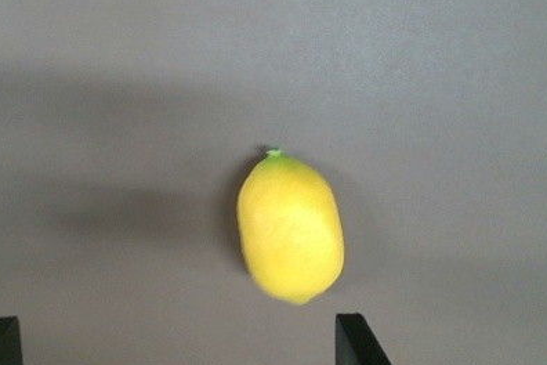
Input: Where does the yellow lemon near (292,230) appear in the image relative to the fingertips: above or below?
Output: Above.
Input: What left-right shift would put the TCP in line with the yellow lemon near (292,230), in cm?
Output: Right 5.3 cm.
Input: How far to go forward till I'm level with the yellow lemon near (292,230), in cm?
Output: 11.9 cm.
